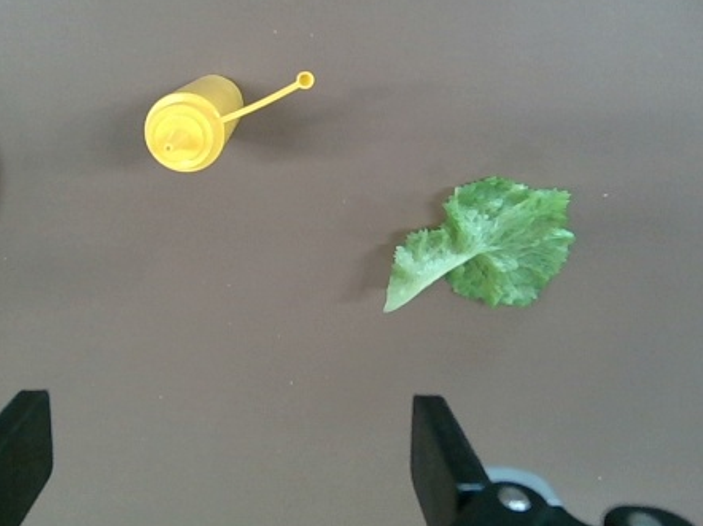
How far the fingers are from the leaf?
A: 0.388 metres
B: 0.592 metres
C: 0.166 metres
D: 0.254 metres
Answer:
A
